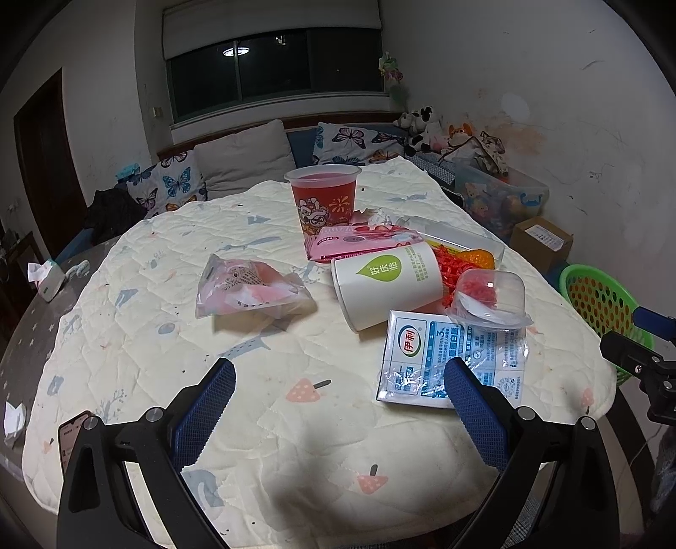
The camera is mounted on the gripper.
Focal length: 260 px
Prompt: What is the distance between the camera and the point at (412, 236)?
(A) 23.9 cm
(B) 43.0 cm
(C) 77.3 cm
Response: A

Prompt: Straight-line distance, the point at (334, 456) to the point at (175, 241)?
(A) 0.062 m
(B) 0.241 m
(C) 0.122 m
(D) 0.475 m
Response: D

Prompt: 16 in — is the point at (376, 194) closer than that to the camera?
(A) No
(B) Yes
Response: A

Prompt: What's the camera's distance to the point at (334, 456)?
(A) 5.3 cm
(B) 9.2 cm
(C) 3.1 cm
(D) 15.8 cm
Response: D

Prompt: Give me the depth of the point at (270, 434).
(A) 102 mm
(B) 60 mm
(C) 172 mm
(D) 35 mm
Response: C

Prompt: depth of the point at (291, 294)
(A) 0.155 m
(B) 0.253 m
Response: B

